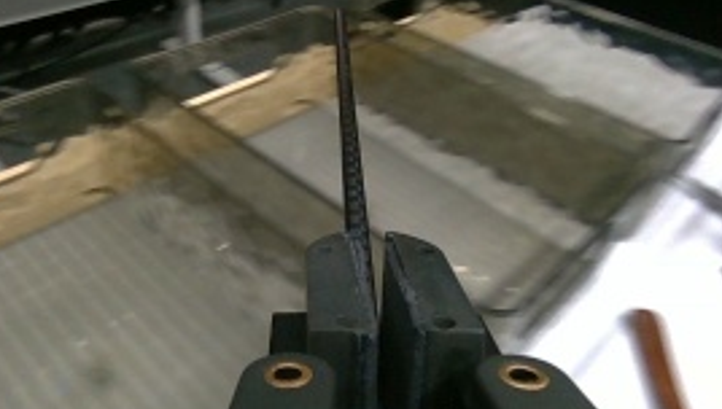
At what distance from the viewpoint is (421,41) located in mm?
413

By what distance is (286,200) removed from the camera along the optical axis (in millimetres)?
283

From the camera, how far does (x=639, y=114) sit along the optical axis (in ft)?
1.60

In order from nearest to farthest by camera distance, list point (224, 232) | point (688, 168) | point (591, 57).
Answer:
point (224, 232), point (688, 168), point (591, 57)

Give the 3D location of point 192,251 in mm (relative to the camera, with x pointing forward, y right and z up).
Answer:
(315, -93, -26)

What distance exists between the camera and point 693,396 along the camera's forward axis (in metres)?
0.30

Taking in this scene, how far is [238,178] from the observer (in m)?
0.30

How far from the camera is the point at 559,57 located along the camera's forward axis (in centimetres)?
52.0

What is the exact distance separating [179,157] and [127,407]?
118 mm

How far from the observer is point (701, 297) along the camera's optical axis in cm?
35.4

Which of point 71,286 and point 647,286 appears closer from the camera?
point 71,286

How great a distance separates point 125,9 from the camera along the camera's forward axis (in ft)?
6.35

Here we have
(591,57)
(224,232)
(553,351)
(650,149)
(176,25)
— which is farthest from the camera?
(176,25)

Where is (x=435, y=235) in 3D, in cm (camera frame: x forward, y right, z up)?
(36.5, 4.5, -2.0)

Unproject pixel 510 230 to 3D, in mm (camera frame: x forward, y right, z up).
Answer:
(378, 94, -17)

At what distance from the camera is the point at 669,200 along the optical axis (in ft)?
1.40

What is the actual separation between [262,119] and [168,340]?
20.7 centimetres

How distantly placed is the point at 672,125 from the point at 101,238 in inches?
16.74

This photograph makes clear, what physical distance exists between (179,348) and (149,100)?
0.15 metres

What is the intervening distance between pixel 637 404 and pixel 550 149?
0.482 ft

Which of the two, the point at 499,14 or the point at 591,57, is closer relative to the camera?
the point at 591,57

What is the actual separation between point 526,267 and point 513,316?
0.13 m

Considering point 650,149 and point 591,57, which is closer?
point 650,149
